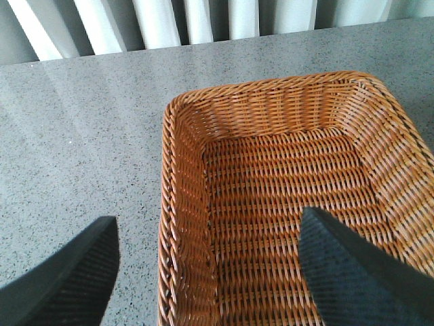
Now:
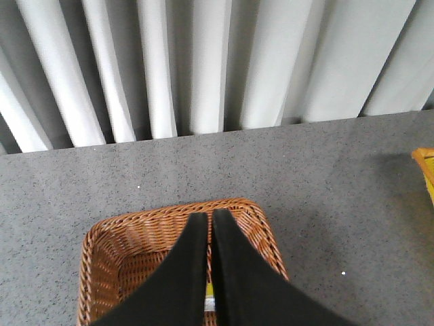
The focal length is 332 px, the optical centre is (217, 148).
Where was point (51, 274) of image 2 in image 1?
[129, 158]
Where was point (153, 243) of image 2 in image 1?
[241, 126]
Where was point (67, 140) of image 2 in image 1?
[140, 42]
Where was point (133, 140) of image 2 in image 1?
[210, 41]
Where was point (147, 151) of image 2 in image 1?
[226, 50]
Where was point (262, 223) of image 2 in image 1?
[383, 94]
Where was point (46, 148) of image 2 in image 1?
[121, 49]
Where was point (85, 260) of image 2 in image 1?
[168, 128]
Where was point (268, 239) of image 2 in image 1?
[395, 109]
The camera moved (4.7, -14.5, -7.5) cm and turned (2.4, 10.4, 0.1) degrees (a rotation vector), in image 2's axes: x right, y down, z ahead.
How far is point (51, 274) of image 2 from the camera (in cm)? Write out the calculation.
Match in image 1: (129, 158)
Lens distortion: small
Corrected for the turn = (129, 158) rotated by (-2.4, -10.4, -0.1) degrees = (60, 173)
Shift in y = 173 − 274 = -101 px
Pixels from centre = 173 − 148 = 25 px
Depth = (focal length × move down − pixels from centre × move ahead) ÷ shift = (332 × (-14.5) − 25 × (-7.5)) ÷ (-101) = (-4814 − (-187.5)) ÷ (-101) = -4626.5 ÷ (-101) = 45.8 cm
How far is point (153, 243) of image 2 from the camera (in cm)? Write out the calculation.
Match in image 1: (241, 126)
Lens distortion: small
Corrected for the turn = (241, 126) rotated by (-2.4, -10.4, -0.1) degrees = (181, 140)
Shift in y = 140 − 243 = -103 px
Pixels from centre = 140 − 148 = -8 px
Depth = (focal length × move down − pixels from centre × move ahead) ÷ shift = (332 × (-14.5) − (-8) × (-7.5)) ÷ (-103) = (-4814 − 60) ÷ (-103) = -4874 ÷ (-103) = 47.3 cm
